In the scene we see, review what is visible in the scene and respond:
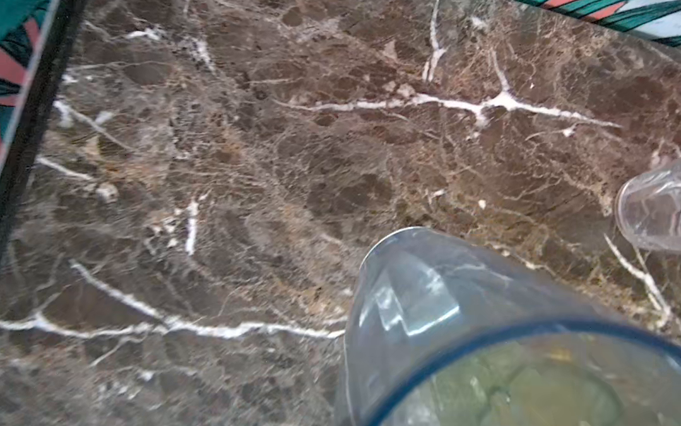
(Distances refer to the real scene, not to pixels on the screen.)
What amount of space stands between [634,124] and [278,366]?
0.352 metres

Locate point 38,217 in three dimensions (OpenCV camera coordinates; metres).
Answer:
(-0.234, 0.003, 0.327)

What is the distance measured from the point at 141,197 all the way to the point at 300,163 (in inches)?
5.01

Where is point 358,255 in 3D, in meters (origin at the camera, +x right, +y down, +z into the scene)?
(0.013, 0.031, 0.340)

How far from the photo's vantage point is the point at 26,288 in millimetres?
322

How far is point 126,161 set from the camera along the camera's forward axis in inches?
13.22

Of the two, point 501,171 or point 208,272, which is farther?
point 501,171

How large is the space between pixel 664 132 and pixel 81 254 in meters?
0.488

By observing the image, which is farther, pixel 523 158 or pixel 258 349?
pixel 523 158

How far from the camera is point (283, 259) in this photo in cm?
33.6

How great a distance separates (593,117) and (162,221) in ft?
1.200

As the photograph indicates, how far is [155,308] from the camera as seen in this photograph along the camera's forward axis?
0.327m

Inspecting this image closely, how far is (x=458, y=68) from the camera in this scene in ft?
1.180

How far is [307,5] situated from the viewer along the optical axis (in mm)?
357

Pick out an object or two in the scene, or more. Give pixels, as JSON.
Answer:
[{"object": "grey-blue tumbler", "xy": [550, 416]}]

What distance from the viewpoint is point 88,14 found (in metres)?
0.344

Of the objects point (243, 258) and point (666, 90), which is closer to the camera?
point (243, 258)

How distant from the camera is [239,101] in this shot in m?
0.346
